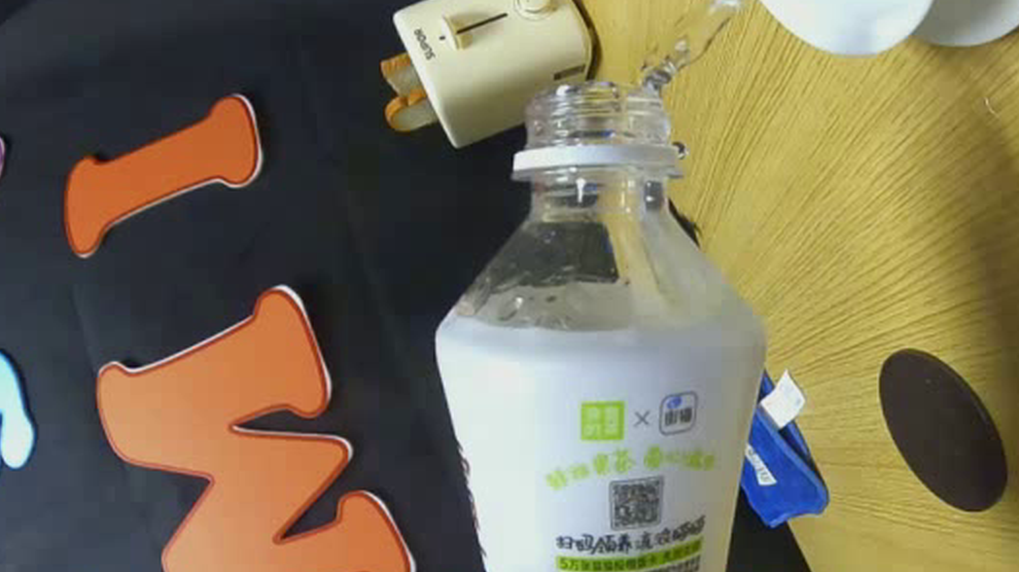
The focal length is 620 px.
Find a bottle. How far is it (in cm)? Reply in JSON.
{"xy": [601, 343], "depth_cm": 8.5}
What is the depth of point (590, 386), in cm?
8.5
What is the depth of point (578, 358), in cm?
8.5
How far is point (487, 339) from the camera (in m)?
0.090
